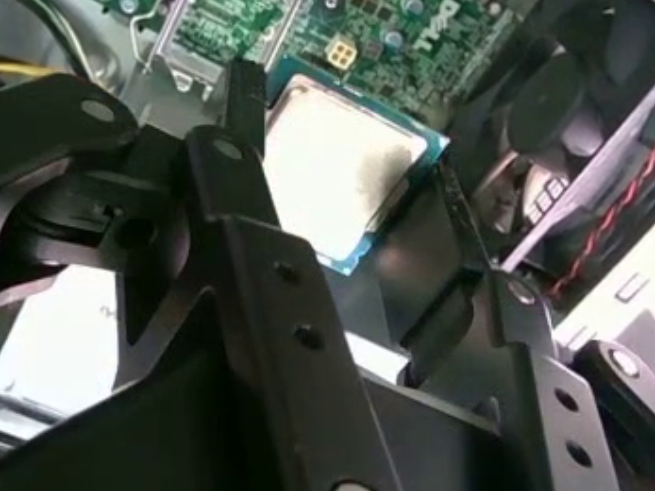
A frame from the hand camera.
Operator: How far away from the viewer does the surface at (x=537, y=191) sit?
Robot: 0.251 meters
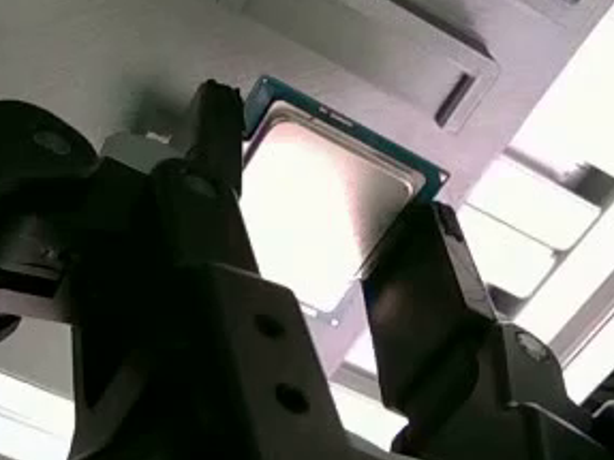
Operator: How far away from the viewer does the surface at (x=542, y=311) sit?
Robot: 0.234 meters
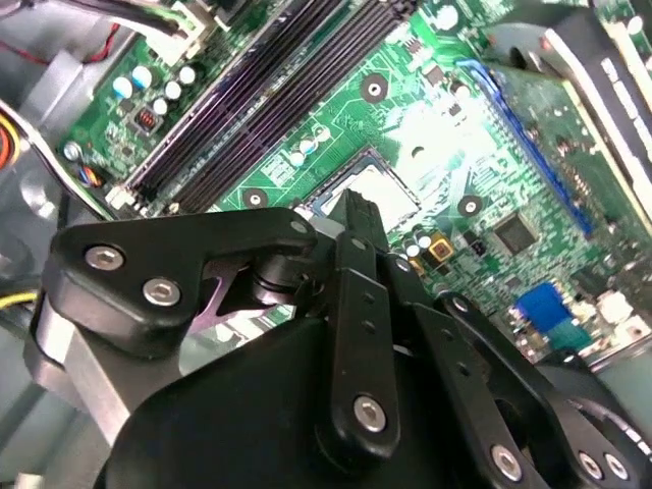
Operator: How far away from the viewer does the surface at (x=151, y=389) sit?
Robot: 0.067 meters
